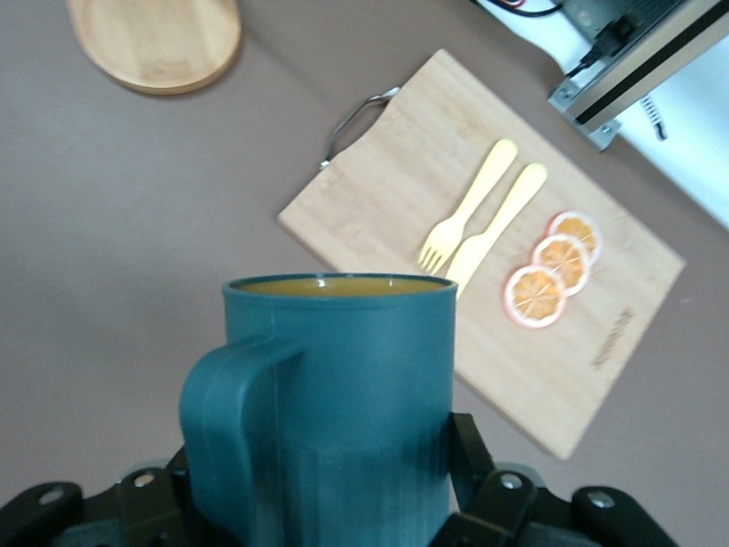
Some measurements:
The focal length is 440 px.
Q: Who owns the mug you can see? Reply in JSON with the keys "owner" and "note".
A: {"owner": null, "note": "I can't tell who owns the mug from the photo."}
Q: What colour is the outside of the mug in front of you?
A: The outside of the mug is teal blue.
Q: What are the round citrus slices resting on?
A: The citrus slices are on the rectangular wooden board.
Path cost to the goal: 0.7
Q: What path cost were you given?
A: 0.7
Q: Where along the depth axis is point (467, 373), counting from the camera? No need to be exact. Tell me briefly.
A: Maybe 15 inches.
Q: Camera distance of the cup at (337, 389)? No need to be exact. Tell me briefly.
A: About 4 inches.
